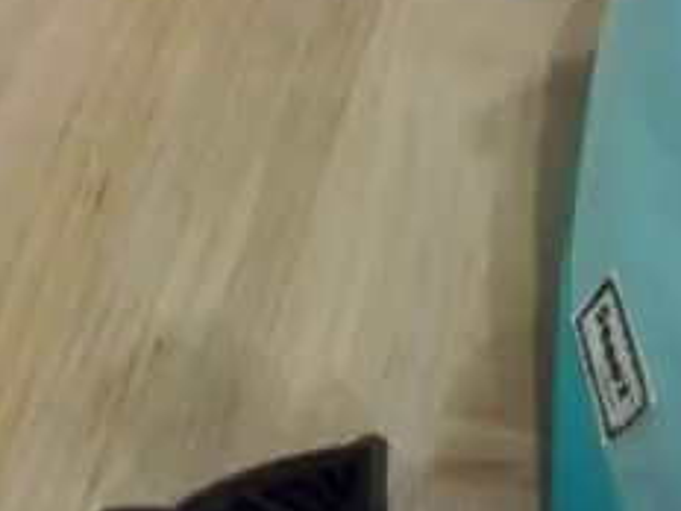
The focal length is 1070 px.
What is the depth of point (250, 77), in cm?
30.9
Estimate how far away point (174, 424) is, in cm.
25.5
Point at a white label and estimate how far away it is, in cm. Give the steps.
Pixel: (609, 350)
Endpoints: (594, 293), (630, 426)
Apparent size = sqrt((630 - 594)^2 + (426 - 293)^2) = 138 px
Real size: about 3.2 cm
Distance = focal length * real size / apparent size = 1070 * 3.2 / 138 = 24.8 cm
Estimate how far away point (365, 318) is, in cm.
27.5
